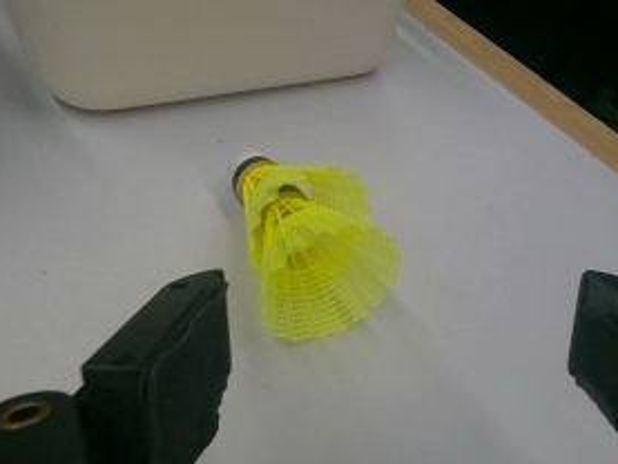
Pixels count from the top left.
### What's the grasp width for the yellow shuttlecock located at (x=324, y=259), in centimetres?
Roughly 6.0 cm.

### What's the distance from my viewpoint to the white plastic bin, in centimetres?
Roughly 25.7 cm.

